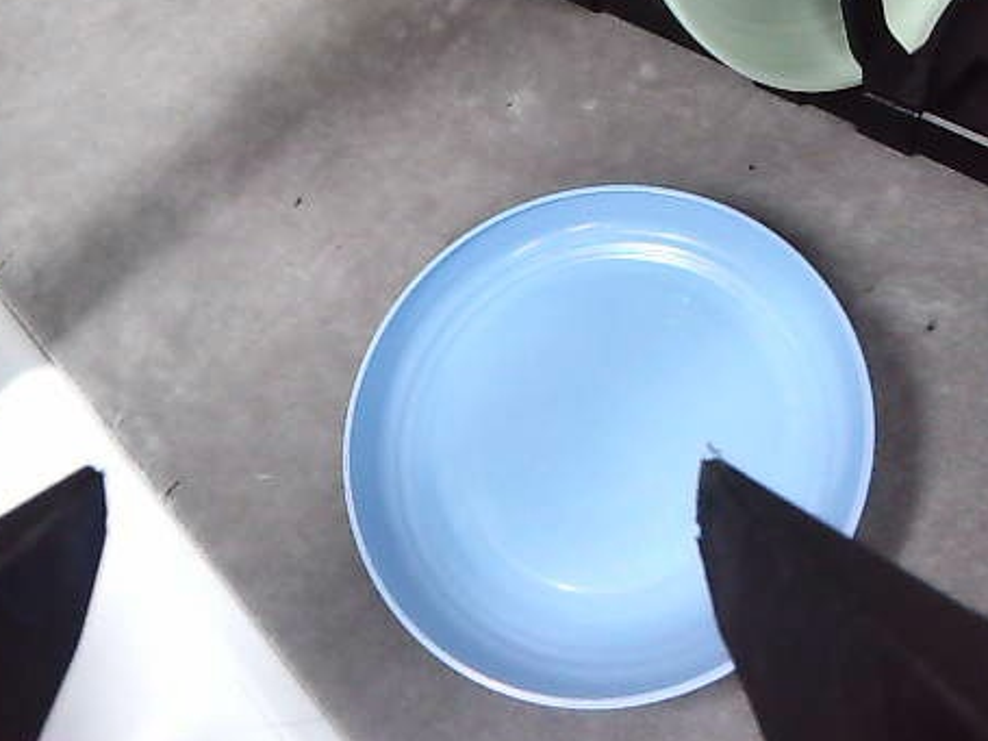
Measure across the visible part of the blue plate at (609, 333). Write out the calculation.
Actual size ~ 19.4 cm
Edge pixels: (423, 644), (778, 239)
Apparent size = sqrt((778 - 423)**2 + (644 - 239)**2) = 539 px
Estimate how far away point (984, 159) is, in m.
0.357
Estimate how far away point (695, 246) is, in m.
0.383
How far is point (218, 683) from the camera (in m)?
0.411
